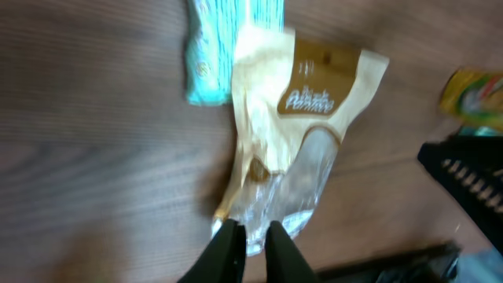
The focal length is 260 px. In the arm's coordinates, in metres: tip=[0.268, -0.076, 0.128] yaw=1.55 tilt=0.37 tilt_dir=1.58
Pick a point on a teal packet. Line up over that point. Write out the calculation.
Teal packet: pixel (217, 16)
Going straight down, the gripper lands at: (191, 115)
Offset right in the picture ≈ 0.018 m
Offset up in the picture ≈ 0.074 m
Picture right, in the arm's axes = (cos(yaw), sin(yaw)) = (cos(1.55), sin(1.55)) = (0.021, 1.000)
Picture up, in the arm's axes = (-sin(yaw), cos(yaw)) = (-1.000, 0.021)
Move = offset right × picture right + offset up × picture up = 0.018 × (0.021, 1.000) + 0.074 × (-1.000, 0.021) = (-0.074, 0.020) m
Goal = tip + move = (0.268, -0.076) + (-0.074, 0.020) = (0.194, -0.056) m
Distance to move = √((-0.074)² + 0.020²) = 0.077 m
Lined up before moving (within 0.02 m)? 0.077 ≥ 0.02, so no
